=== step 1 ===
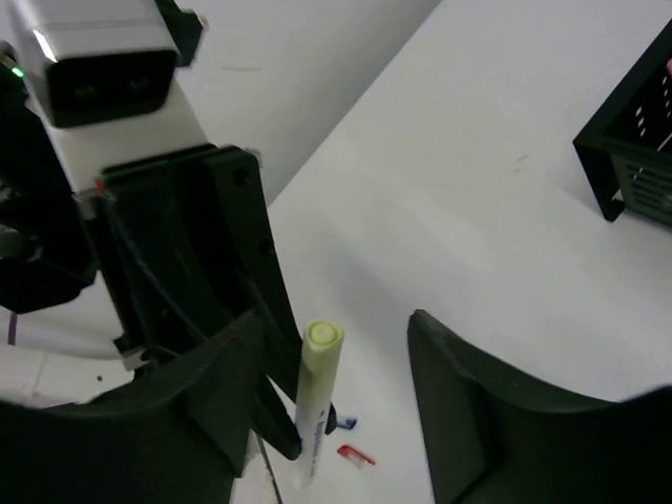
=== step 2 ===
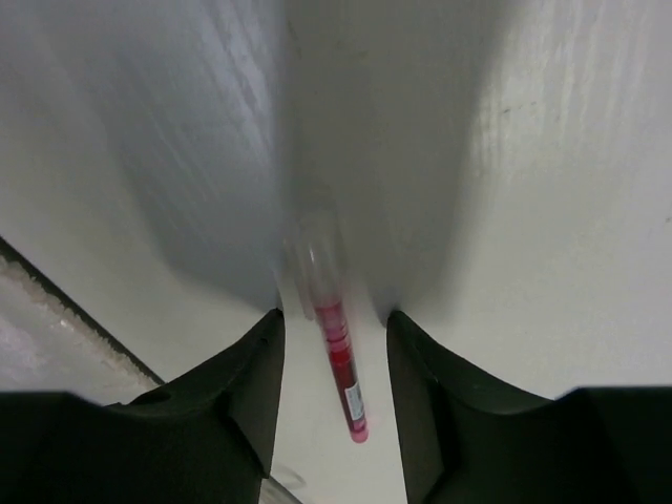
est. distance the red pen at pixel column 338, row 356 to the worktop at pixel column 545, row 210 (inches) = 3
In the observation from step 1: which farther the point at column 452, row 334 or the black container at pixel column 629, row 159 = black container at pixel column 629, row 159
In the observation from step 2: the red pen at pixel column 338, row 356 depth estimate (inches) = 6
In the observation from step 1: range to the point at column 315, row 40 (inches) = 29
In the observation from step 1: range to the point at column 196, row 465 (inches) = 3
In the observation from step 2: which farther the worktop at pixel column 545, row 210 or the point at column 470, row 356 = point at column 470, row 356
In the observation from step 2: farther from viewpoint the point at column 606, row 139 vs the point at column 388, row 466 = point at column 388, row 466
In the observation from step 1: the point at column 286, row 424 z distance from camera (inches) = 6
